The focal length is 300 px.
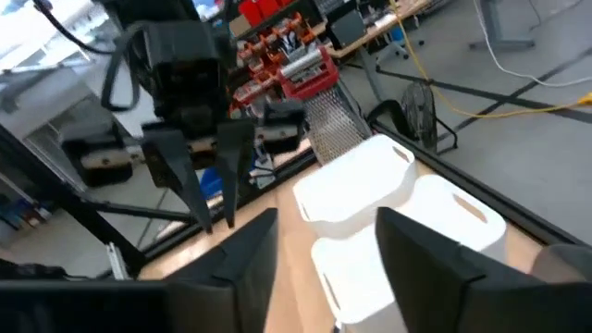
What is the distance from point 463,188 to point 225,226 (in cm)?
54.9

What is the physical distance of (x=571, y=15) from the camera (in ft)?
8.582

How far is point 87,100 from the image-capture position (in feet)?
14.351

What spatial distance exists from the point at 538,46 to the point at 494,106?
885mm

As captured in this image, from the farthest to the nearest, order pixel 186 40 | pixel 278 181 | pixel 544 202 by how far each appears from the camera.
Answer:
pixel 544 202, pixel 278 181, pixel 186 40

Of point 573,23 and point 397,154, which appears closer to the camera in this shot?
point 397,154

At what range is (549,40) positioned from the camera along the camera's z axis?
2456mm

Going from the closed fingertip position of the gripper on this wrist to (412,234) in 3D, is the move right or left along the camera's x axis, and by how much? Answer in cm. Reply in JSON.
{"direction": "right", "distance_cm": 2.0}

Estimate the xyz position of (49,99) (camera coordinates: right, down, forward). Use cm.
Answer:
(-354.5, -99.6, 420.7)

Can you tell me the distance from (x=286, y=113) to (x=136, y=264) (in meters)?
0.767

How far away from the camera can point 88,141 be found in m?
0.206

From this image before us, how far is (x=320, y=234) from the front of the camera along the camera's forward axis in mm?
444

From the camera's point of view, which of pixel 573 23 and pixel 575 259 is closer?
pixel 575 259

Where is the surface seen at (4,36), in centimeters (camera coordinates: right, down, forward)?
(-362.5, -163.8, 365.9)

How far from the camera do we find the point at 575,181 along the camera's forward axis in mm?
1359

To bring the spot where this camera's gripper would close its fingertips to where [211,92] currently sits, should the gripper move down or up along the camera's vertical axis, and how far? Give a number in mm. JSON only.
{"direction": "up", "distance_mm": 79}

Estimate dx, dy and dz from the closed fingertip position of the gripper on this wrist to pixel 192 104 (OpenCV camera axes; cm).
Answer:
(-9.4, -6.9, 12.7)

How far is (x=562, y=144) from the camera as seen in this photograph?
1.559m

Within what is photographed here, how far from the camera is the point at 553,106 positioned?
1.828 metres

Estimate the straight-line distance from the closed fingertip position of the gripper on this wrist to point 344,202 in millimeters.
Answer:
381

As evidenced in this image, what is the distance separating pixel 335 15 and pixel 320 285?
2.201m

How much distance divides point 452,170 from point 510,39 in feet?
10.054

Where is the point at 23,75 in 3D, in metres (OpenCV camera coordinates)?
(-3.749, -1.283, 4.034)

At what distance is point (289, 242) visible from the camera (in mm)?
576

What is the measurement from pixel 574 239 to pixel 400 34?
4.486 metres

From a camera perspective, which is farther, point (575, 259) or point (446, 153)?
point (446, 153)

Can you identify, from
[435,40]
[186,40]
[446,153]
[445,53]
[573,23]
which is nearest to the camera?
[186,40]
